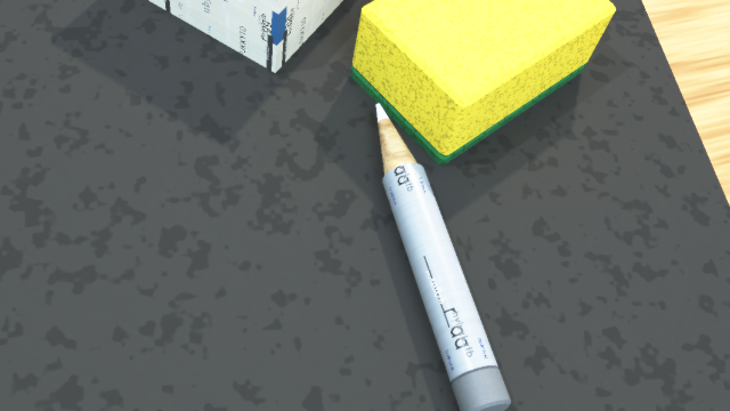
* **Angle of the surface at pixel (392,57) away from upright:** 0°
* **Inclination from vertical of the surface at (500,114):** 1°
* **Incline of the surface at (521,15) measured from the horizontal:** 0°
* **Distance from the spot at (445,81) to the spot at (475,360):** 10.2 cm
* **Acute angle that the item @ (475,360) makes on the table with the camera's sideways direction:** 74°
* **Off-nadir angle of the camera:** 32°
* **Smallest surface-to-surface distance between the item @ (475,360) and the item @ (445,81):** 0.4 cm
